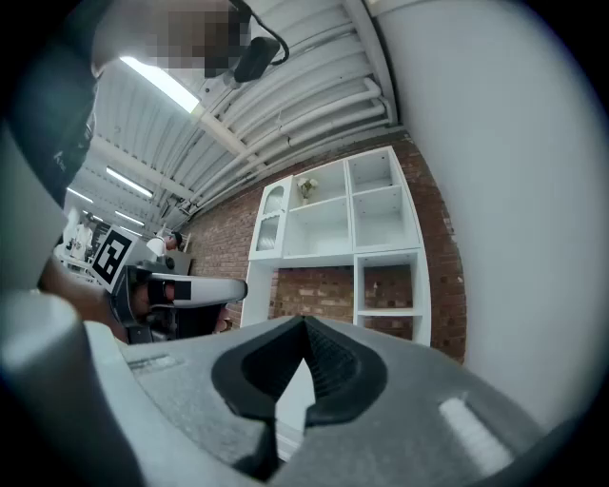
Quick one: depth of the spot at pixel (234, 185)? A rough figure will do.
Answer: 83 in
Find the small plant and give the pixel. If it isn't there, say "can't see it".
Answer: (306, 186)
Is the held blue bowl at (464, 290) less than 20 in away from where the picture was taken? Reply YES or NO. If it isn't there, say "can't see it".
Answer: can't see it
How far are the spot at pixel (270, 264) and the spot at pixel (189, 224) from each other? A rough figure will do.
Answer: 156 in
